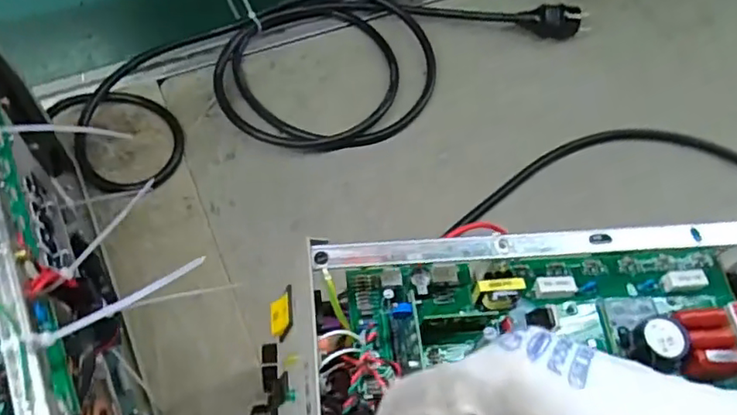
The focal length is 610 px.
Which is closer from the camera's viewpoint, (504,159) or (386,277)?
(386,277)

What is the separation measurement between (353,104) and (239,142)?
134 millimetres

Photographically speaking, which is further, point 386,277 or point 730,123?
point 730,123

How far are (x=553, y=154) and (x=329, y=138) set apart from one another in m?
0.236

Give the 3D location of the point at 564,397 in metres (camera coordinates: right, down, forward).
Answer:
(0.064, 0.062, 0.202)

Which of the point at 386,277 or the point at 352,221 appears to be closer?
the point at 386,277

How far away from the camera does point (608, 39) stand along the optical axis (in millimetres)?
749

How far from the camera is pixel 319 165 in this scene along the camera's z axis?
64.5cm

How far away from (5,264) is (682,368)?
36.6cm

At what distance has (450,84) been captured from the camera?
70.9 centimetres

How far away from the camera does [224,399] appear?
1.694 ft

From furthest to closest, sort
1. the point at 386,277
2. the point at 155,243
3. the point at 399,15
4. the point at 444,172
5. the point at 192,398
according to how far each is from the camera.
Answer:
the point at 399,15
the point at 444,172
the point at 155,243
the point at 192,398
the point at 386,277

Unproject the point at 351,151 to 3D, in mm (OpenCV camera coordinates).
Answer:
(-19, -61, 659)

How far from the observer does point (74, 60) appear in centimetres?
71.3

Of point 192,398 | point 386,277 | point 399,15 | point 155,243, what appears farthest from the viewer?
point 399,15

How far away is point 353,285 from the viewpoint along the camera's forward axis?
0.361 m

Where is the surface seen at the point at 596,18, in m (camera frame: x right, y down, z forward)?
(0.281, -0.233, 0.766)

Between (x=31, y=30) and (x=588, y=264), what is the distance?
0.703 meters

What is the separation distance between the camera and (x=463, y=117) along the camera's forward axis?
0.693 meters

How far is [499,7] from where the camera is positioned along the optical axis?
0.785 meters

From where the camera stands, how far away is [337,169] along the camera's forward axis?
2.115ft

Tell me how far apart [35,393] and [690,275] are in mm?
359
